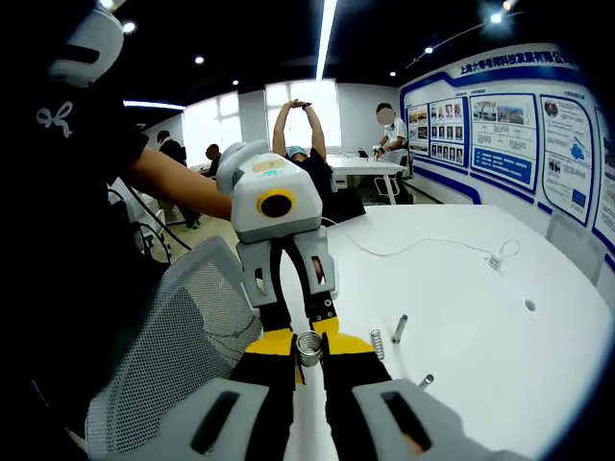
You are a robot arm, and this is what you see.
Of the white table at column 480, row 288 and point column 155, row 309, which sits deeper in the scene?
white table at column 480, row 288
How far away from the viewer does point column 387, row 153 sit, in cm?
253.4
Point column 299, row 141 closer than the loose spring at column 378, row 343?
nope
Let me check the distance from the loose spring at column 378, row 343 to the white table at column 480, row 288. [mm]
293
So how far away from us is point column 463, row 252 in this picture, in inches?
18.5
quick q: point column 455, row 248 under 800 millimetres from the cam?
yep
